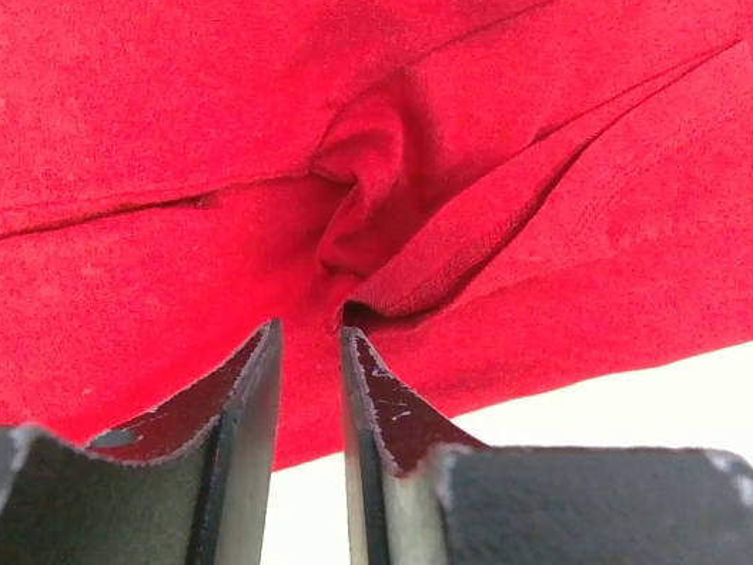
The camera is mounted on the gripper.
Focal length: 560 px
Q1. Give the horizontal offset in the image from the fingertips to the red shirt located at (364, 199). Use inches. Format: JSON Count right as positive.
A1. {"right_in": 0.6}

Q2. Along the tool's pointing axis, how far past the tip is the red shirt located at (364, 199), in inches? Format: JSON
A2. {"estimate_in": 1.7}

